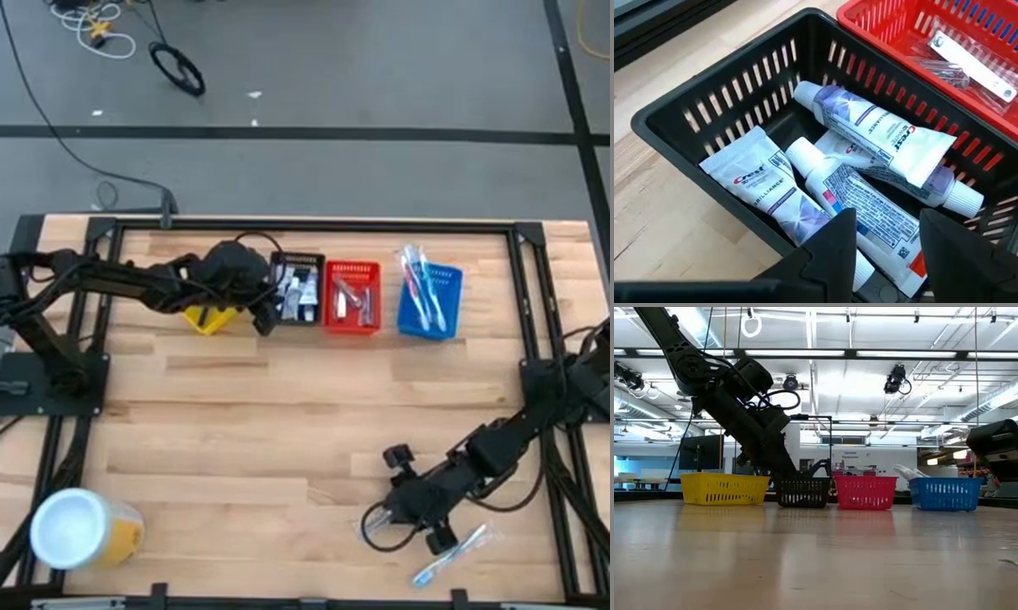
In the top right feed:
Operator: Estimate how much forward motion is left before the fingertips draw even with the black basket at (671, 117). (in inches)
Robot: 1.2 inches
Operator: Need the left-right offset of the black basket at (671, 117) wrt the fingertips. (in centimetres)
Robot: 9.0 centimetres left
